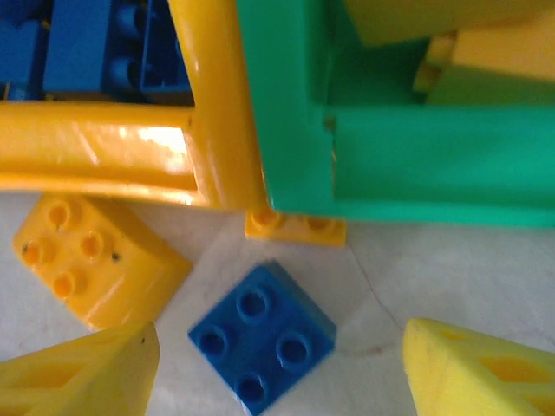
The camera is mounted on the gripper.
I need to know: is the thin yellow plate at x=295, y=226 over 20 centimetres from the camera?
No.
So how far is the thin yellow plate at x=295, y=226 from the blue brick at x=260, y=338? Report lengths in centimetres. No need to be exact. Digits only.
3
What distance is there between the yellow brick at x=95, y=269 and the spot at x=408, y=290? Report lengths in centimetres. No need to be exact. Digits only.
10
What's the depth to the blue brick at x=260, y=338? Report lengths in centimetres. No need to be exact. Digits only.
9
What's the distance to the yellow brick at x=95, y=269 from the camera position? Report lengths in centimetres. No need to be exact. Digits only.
11
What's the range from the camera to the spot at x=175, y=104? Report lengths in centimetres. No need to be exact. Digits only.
10
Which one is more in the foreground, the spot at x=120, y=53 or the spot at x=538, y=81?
spot at x=538, y=81
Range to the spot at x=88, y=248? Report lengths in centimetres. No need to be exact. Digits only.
11
